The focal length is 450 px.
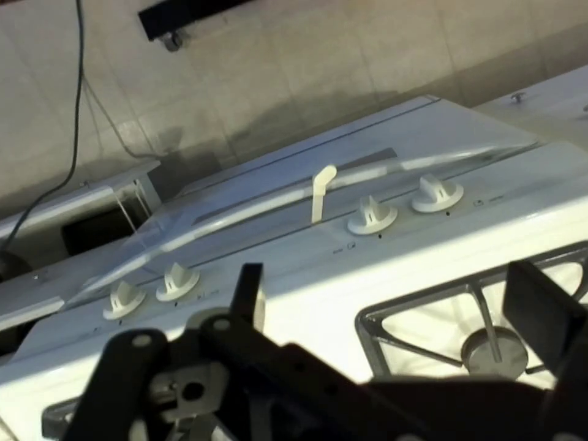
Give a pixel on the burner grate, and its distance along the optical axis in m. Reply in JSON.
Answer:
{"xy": [485, 314], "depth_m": 0.450}

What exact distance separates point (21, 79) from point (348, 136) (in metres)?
0.985

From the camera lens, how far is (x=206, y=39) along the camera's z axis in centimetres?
126.8

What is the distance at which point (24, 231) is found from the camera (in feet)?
4.205

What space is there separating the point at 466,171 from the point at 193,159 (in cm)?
100.9

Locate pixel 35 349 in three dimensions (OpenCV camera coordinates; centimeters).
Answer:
(-32.2, 16.1, 56.6)

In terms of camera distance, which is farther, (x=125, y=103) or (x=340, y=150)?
(x=125, y=103)

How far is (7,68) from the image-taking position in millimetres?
1323

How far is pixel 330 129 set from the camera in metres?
1.342

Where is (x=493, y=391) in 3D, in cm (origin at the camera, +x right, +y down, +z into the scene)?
(4.1, 3.5, 9.2)

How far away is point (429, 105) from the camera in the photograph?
3.433 ft

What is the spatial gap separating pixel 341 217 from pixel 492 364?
0.773ft

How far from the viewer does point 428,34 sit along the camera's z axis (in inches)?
48.69

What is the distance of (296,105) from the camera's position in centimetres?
132.2

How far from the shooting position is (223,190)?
1.039 m

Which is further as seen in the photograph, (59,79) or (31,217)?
(59,79)

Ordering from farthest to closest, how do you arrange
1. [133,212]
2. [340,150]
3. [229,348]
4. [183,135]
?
[183,135]
[133,212]
[340,150]
[229,348]

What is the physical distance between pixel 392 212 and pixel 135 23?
1.081 metres
